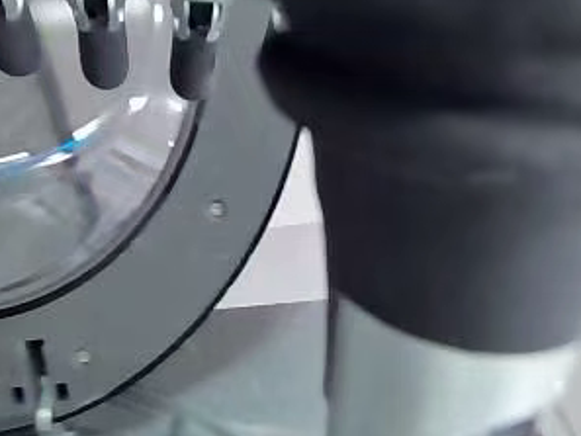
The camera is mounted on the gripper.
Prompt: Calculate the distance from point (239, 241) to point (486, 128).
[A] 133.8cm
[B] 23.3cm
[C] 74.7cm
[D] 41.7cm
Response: B

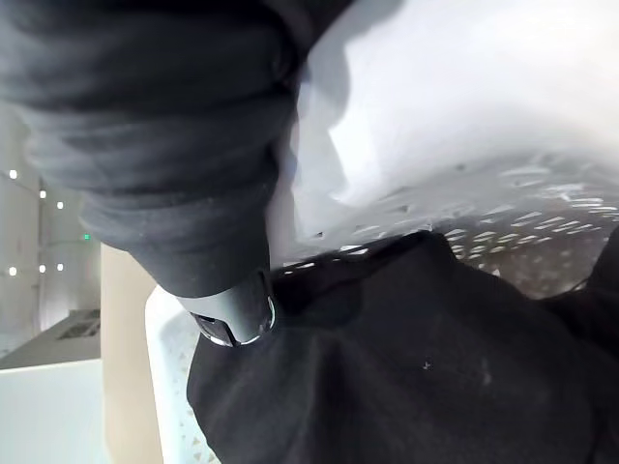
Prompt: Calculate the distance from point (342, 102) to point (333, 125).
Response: 0.6cm

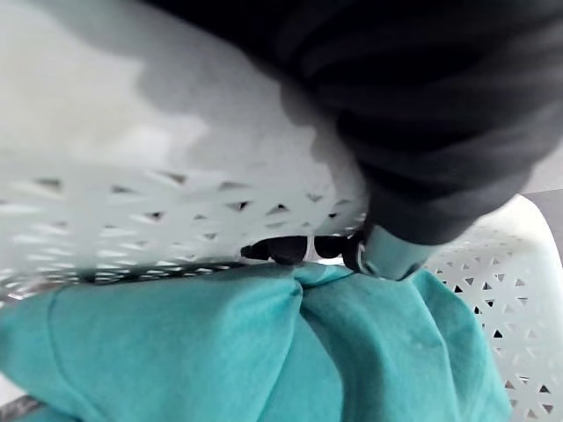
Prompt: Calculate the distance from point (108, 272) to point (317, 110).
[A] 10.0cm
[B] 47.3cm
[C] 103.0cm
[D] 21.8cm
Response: A

